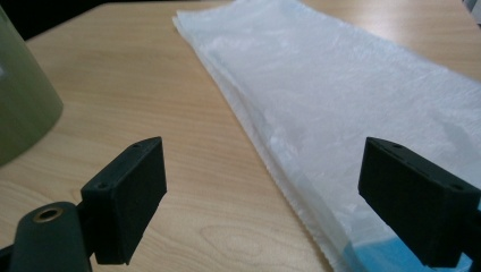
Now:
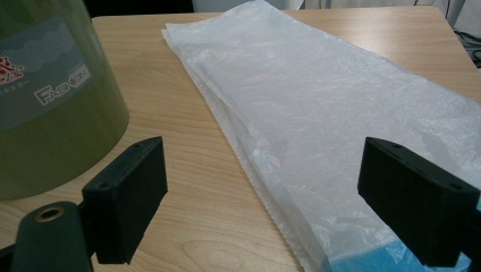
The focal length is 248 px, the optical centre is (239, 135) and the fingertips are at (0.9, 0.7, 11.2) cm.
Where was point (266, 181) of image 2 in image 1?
[284, 169]
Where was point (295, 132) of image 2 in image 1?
[312, 120]
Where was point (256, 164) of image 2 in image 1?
[274, 152]
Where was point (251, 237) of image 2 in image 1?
[269, 223]
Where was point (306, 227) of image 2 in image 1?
[328, 213]
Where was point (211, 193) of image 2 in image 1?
[228, 179]
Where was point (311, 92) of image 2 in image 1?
[327, 81]
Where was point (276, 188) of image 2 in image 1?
[295, 176]
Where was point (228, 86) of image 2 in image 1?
[242, 74]
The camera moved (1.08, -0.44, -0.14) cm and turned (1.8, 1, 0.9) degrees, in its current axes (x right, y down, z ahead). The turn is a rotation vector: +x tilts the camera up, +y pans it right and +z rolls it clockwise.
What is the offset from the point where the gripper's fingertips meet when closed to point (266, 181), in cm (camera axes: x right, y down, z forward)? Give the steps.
In image 1: (284, 169)
Lens distortion: small
With the camera's turn undone = (284, 169) rotated by (-1.8, -1, -0.9) degrees = (280, 176)
Disparity in x = 280 - 266 = 14 px
Pixels from centre = 280 - 239 = 41 px
Depth = (focal length * move right - pixels from centre * move ahead) / disparity = (248 * 1.08 - 41 * (-0.14)) / 14 = (267.84 - (-5.74)) / 14 = 273.58 / 14 = 19.5 cm
Right of the camera = (x - centre x) * depth / focal length = (266 - 239) * 19.5 / 248 = 2.1 cm
Down from the camera = (y - centre y) * depth / focal length = (181 - 135) * 19.5 / 248 = 3.6 cm
Offset = (right, down, depth) - fingertips = (2.1, 3.6, 19.5) - (0.9, 0.7, 11.2) = (1.2, 2.9, 8.3) cm
Between the fingers? no
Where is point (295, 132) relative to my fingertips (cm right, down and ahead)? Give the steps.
In image 1: (312, 120)
Lens distortion: small
With the camera's turn undone = (312, 120) rotated by (-1.8, -1, -0.9) degrees = (307, 127)
Disparity in x = 307 - 295 = 12 px
Pixels from centre = 307 - 239 = 68 px
Depth = (focal length * move right - pixels from centre * move ahead) / disparity = (248 * 1.08 - 68 * (-0.14)) / 12 = (267.84 - (-9.52)) / 12 = 277.36 / 12 = 23.1 cm
Right of the camera = (x - centre x) * depth / focal length = (295 - 239) * 23.1 / 248 = 5.2 cm
Down from the camera = (y - centre y) * depth / focal length = (132 - 135) * 23.1 / 248 = -0.3 cm
Offset = (right, down, depth) - fingertips = (5.2, -0.3, 23.1) - (0.9, 0.7, 11.2) = (4.3, -1.0, 11.9) cm
Between the fingers? no
